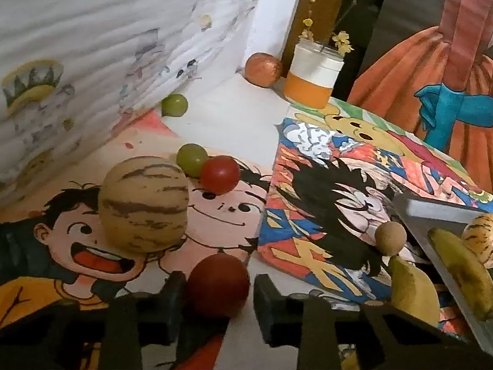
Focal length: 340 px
How far is the striped melon at pixel [143, 205] to the green fruit at pixel [191, 159]? Give it in cm. Format: JSON -> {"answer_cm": 10.3}
How far is the red-brown fruit at pixel [263, 69] to the dark red round fruit at pixel [218, 284]? Give it in cm. Format: JSON -> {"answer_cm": 47.0}
How far is the orange-white jar at pixel [313, 76] to the red tomato at pixel [220, 175]? Give it in cm. Format: JSON -> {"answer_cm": 33.8}
How wide does the striped melon measure? Give it in cm. Format: JSON -> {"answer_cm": 4.6}
